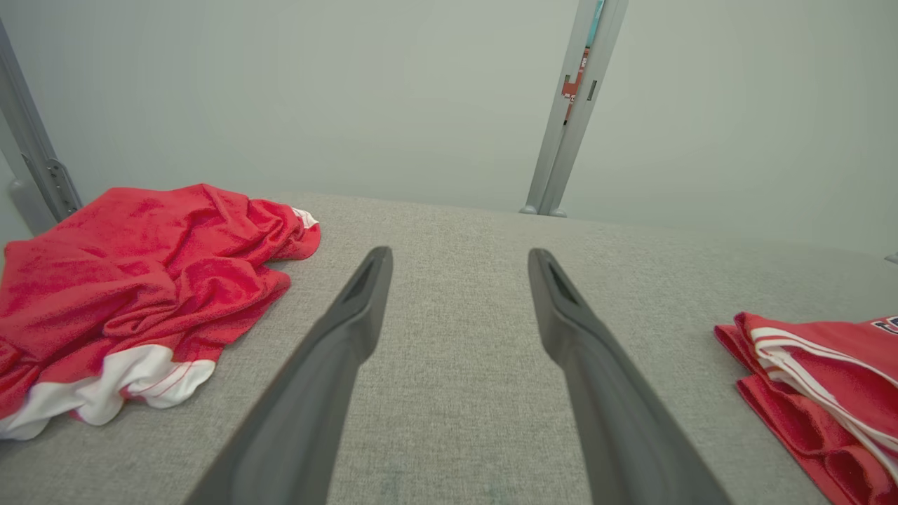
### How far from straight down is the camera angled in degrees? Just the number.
54

